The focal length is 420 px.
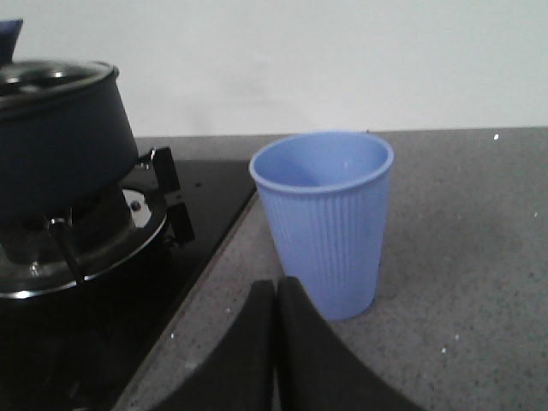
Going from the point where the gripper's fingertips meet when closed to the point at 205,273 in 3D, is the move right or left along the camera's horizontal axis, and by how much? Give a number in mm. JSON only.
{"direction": "left", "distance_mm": 58}

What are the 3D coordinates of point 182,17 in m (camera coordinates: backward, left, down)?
(-0.538, 0.121, -0.228)

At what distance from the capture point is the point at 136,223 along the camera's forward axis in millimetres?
387

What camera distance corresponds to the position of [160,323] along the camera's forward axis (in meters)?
0.284

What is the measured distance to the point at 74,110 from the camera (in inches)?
11.60

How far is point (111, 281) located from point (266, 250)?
0.124 meters

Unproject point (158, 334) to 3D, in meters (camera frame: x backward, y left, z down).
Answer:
(-0.276, 0.078, 0.090)

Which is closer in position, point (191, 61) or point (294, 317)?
point (294, 317)

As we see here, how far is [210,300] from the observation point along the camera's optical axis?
30.2cm

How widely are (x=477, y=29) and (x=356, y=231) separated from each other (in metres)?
0.361

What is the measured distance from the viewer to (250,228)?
1.252 ft

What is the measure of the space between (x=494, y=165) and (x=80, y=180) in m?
0.382

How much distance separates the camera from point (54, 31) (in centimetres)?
58.9

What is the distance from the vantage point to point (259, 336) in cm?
8.3

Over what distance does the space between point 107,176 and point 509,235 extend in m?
0.315

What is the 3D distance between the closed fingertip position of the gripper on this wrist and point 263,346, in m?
0.038

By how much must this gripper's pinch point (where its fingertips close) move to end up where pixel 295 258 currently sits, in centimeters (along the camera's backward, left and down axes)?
(-12.3, -1.0, 0.3)

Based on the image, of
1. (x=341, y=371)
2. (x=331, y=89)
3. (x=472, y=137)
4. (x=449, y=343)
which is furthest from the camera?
(x=331, y=89)

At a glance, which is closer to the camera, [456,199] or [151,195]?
[456,199]

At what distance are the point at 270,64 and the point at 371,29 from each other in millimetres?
131

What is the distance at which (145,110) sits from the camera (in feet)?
2.043

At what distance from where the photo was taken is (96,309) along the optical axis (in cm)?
30.3

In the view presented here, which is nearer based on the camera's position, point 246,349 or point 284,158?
point 246,349

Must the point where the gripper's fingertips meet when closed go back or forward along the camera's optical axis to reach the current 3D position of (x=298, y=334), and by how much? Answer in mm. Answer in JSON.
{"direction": "back", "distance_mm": 34}

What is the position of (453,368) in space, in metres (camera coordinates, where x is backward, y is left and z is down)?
(-0.231, -0.096, 0.094)

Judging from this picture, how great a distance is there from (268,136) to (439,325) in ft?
1.241

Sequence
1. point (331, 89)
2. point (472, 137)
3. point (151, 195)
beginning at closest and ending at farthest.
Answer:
1. point (151, 195)
2. point (472, 137)
3. point (331, 89)
